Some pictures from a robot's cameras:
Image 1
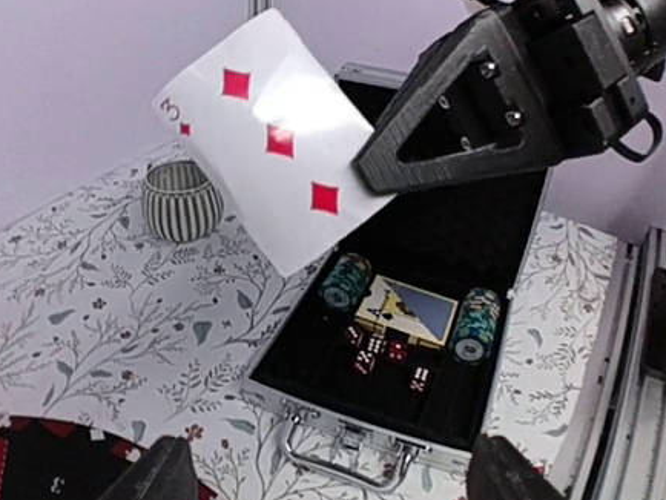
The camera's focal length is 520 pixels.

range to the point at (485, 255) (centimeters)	51.3
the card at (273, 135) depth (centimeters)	17.8
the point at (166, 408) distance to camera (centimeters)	43.5
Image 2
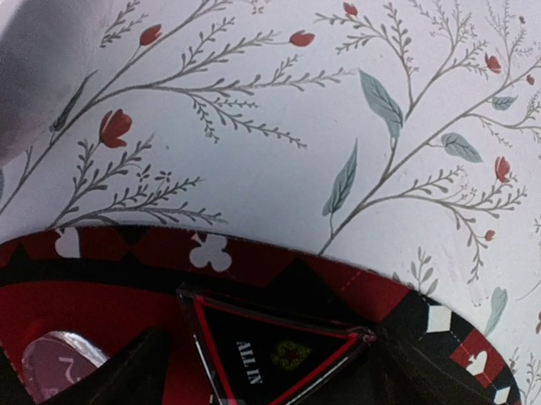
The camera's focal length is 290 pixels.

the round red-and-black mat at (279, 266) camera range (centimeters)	9.5
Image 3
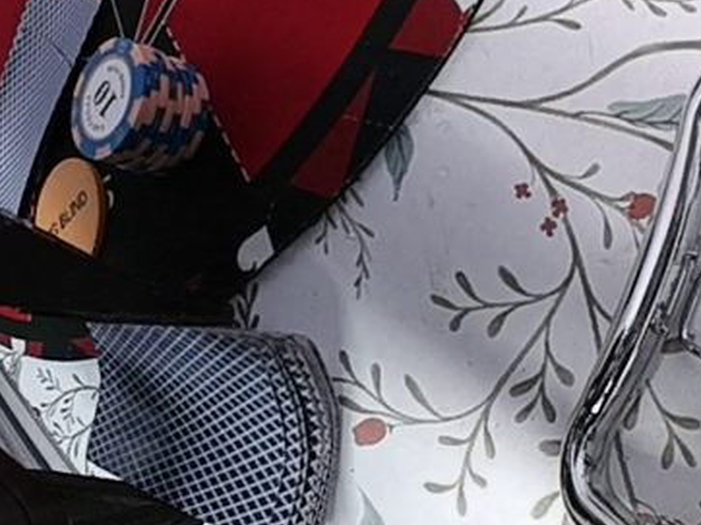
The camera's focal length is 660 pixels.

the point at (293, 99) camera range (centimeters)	18.4
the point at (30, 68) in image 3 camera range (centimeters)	26.9
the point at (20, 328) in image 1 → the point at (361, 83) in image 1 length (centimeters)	43.1
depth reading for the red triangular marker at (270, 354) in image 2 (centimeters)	9.0
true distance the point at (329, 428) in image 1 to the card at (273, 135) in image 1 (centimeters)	30.7
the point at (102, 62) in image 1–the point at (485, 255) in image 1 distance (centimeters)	57.5
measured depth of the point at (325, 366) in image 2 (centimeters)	9.0
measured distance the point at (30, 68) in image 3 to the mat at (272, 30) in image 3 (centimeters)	14.7
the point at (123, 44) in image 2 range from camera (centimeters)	9.8
